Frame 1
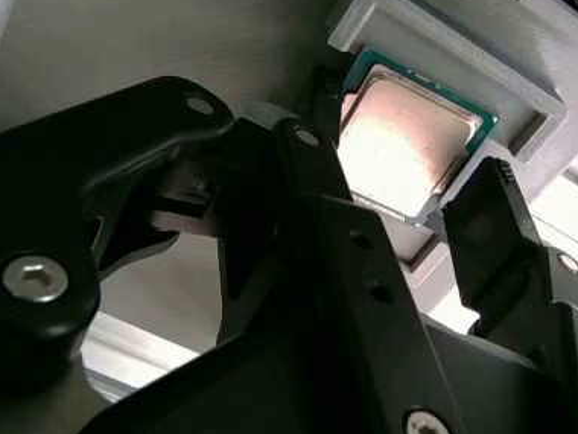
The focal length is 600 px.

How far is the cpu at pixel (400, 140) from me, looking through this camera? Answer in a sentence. The depth is 143 mm.
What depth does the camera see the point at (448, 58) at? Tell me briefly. Close to 133 mm.
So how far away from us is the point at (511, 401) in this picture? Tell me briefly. Around 80 mm.
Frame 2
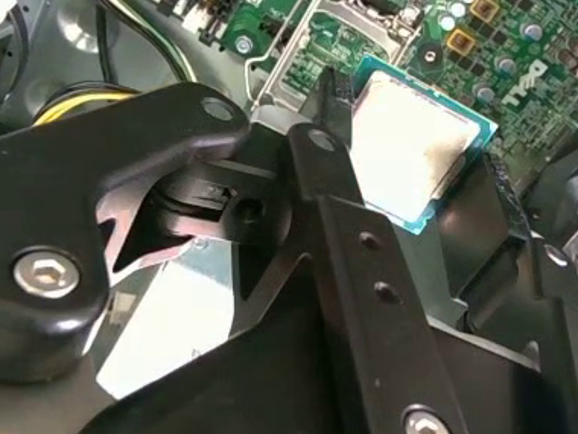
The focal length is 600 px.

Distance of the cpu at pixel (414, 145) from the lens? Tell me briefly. Around 149 mm.
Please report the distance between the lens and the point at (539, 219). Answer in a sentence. I'd estimate 236 mm.
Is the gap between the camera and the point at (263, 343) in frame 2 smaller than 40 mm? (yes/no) no
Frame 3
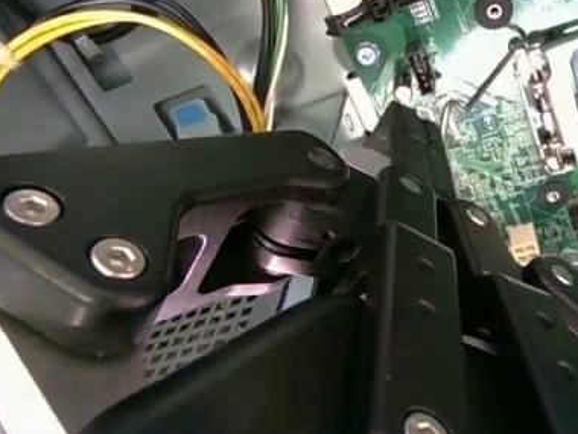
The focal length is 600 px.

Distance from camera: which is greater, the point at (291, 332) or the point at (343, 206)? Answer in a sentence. That would be the point at (343, 206).
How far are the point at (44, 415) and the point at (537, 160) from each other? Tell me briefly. Around 186 mm.
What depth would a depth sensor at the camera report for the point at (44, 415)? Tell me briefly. Roughly 72 mm from the viewpoint.
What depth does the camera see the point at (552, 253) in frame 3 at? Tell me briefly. Maybe 231 mm.
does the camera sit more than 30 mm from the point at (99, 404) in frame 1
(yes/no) yes
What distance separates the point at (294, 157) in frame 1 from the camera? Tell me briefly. Depth: 107 mm.
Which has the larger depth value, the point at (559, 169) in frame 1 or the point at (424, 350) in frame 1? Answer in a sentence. That would be the point at (559, 169) in frame 1.
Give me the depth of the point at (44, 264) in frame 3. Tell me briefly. Roughly 73 mm from the viewpoint.
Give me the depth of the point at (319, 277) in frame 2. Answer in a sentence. The point at (319, 277) in frame 2 sits about 82 mm away.
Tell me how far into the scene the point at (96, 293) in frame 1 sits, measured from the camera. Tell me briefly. Looks like 71 mm.
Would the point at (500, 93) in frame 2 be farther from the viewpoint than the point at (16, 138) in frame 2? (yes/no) yes
